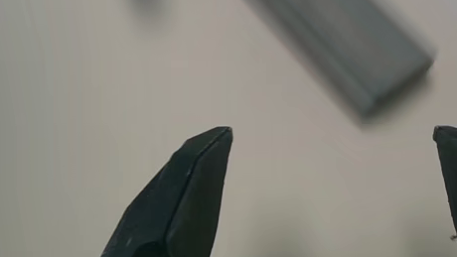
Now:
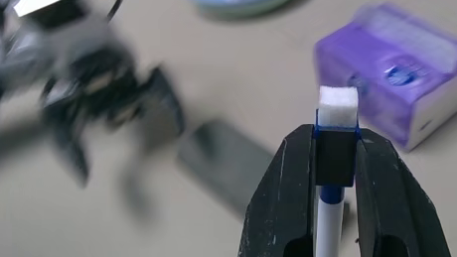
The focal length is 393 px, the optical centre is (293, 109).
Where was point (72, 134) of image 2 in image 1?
out of view
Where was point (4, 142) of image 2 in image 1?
out of view
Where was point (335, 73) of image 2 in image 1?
out of view
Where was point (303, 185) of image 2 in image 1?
on the gripper
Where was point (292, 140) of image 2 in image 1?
on the gripper
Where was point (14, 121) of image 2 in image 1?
out of view
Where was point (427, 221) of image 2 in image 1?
on the gripper
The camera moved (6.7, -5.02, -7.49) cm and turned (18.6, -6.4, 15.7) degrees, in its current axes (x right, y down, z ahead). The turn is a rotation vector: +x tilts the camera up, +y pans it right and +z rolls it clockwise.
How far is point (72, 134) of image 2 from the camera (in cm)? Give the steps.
Match in image 1: out of view, so can't triangulate
Depth by eye ≈ 30.3 cm
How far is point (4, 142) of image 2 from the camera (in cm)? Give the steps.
Match in image 1: out of view, so can't triangulate
Depth by eye ≈ 40.8 cm
